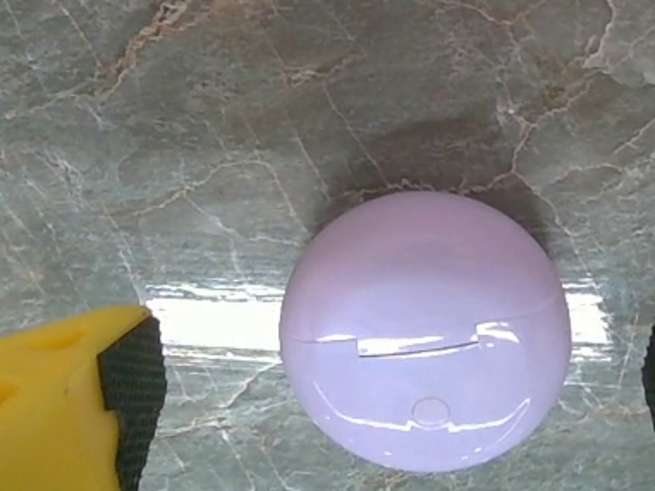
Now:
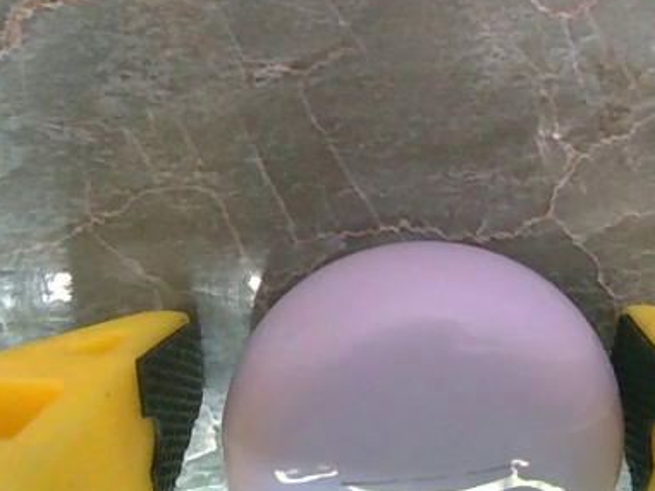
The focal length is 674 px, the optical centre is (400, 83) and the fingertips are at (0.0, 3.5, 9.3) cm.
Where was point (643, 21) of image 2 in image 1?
[566, 23]
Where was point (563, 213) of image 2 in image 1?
[522, 170]
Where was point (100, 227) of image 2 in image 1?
[191, 193]
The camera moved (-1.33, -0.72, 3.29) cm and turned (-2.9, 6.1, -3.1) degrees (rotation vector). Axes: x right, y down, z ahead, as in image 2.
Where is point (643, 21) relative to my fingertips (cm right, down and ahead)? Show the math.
In image 1: (566, 23)
Lens distortion: small
Corrected for the turn = (566, 23) rotated by (2.9, -6.1, 3.1) degrees = (496, -3)
Shift in x = 496 − 643 = -147 px
Pixels from centre = 496 − 400 = 96 px
Depth = (focal length × move right − pixels from centre × move ahead) ÷ shift = (674 × (-1.33) − 96 × 3.29) ÷ (-147) = (-896.42 − 315.84) ÷ (-147) = -1212.26 ÷ (-147) = 8.2 cm
Right of the camera = (x − centre x) × depth ÷ focal length = (643 − 400) × 8.2 ÷ 674 = 3.0 cm
Down from the camera = (y − centre y) × depth ÷ focal length = (21 − 83) × 8.2 ÷ 674 = -0.8 cm
Offset = (right, down, depth) − fingertips = (3.0, -0.8, 8.2) − (0.0, 3.5, 9.3) = (3.0, -4.3, -1.1) cm
Would the fingertips close on that exact spot? no
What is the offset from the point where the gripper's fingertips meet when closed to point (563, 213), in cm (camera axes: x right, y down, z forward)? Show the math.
In image 1: (522, 170)
Lens distortion: small
Corrected for the turn = (522, 170) rotated by (2.9, -6.1, 3.1) degrees = (445, 139)
Shift in x = 445 − 563 = -118 px
Pixels from centre = 445 − 400 = 45 px
Depth = (focal length × move right − pixels from centre × move ahead) ÷ shift = (674 × (-1.33) − 45 × 3.29) ÷ (-118) = (-896.42 − 148.05) ÷ (-118) = -1044.47 ÷ (-118) = 8.9 cm
Right of the camera = (x − centre x) × depth ÷ focal length = (563 − 400) × 8.9 ÷ 674 = 2.2 cm
Down from the camera = (y − centre y) × depth ÷ focal length = (213 − 83) × 8.9 ÷ 674 = 1.7 cm
Offset = (right, down, depth) − fingertips = (2.2, 1.7, 8.9) − (0.0, 3.5, 9.3) = (2.2, -1.8, -0.4) cm
Would the fingertips close on that exact spot? no
